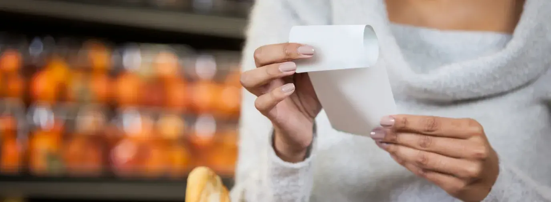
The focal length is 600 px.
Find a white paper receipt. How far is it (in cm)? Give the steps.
Pixel: (347, 75)
Endpoints: (319, 26), (374, 127)
Size in pixels = √((374 − 319)² + (127 − 26)²) = 115 px
True size ≈ 13.5 cm
Depth = focal length × true size / size in pixels = 600 × 13.5 / 115 = 70.4 cm
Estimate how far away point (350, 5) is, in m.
0.797
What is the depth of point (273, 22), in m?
0.846
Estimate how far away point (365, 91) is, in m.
0.706
